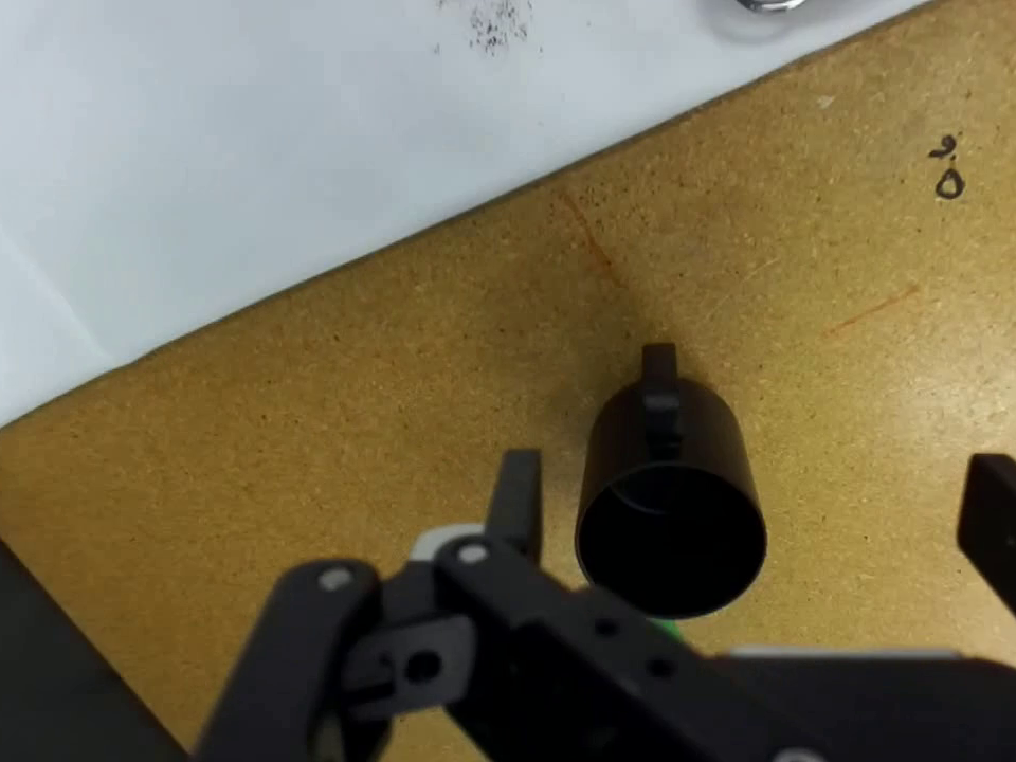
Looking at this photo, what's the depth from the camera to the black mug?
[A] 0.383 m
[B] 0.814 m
A

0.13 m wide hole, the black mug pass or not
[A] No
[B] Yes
B

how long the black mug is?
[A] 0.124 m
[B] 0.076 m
A

